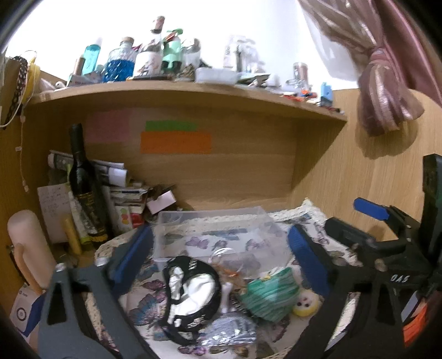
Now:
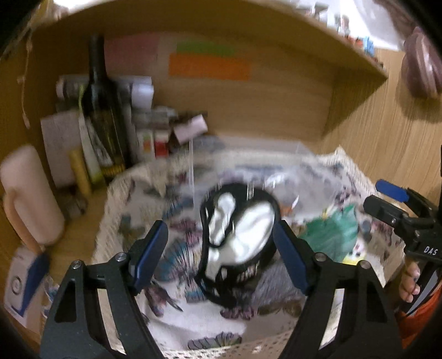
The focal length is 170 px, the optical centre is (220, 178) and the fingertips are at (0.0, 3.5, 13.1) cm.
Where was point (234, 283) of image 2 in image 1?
[187, 329]
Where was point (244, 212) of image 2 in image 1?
[190, 280]
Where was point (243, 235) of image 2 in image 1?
[193, 295]
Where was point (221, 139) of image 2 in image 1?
[189, 209]
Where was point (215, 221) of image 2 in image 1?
[175, 284]
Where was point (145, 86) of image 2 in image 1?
[119, 170]
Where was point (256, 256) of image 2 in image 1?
[200, 311]
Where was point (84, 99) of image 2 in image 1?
[71, 178]
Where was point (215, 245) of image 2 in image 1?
[175, 301]
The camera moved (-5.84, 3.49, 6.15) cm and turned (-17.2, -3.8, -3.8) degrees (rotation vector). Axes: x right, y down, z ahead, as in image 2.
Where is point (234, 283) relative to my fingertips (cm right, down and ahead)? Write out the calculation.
Match in image 1: (187, 329)
Lens distortion: too large to triangulate
Estimated depth ≈ 15.2 cm
Right of the camera ≈ 1.4 cm
Down from the camera ≈ 10.9 cm
From the fingertips = (right, down, depth) - fingertips = (1.4, 10.9, 15.2) - (0.0, 3.5, 13.1) = (1.4, 7.4, 2.1) cm
Between the fingers? no
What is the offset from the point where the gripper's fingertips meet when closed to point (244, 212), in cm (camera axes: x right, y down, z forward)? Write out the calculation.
Match in image 1: (190, 280)
Lens distortion: too large to triangulate
Estimated depth ≈ 17.5 cm
Right of the camera = (x - centre x) · depth / focal length = (244 - 220) · 17.5 / 170 = 2.5 cm
Down from the camera = (y - centre y) · depth / focal length = (212 - 178) · 17.5 / 170 = 3.5 cm
From the fingertips = (right, down, depth) - fingertips = (2.5, 3.5, 17.5) - (0.0, 3.5, 13.1) = (2.5, 0.0, 4.4) cm
Between the fingers? no
